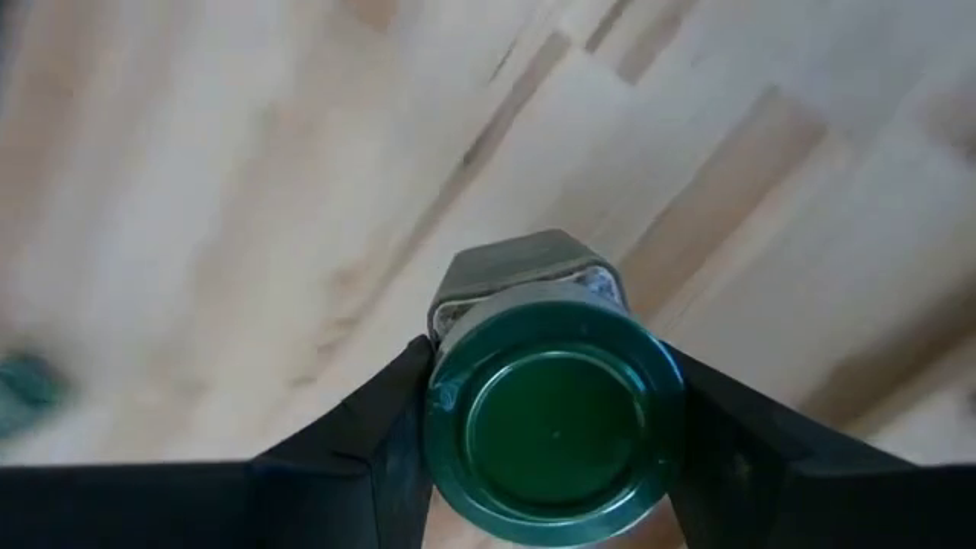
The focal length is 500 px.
Operator: Estimate the straight-line distance from the gripper tips to the green lid at (554, 424). Roughly is fine.
Robot: Estimated at 0.03 m.
